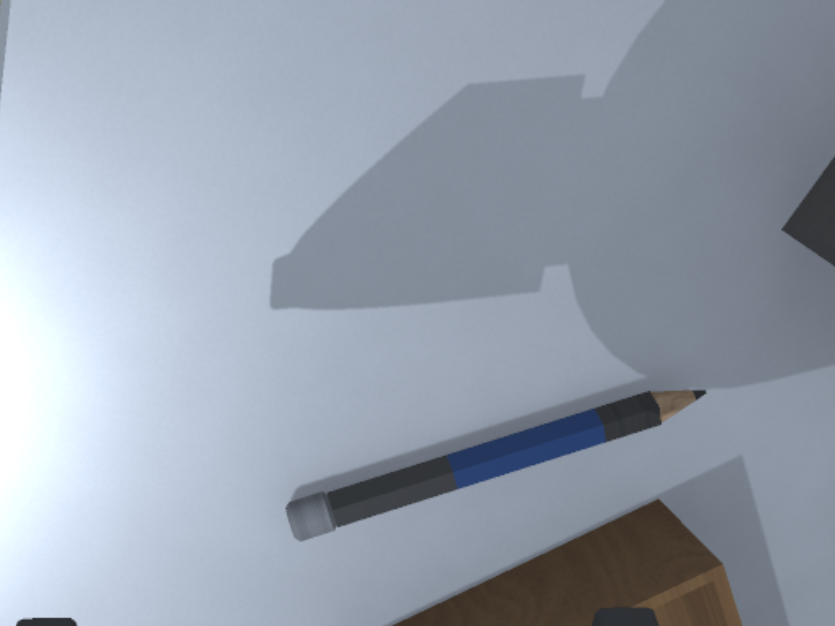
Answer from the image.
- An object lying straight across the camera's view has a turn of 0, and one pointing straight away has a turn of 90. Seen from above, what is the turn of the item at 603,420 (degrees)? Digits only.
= 13
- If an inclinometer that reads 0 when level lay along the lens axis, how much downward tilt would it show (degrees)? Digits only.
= 68
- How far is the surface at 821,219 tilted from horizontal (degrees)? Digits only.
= 90
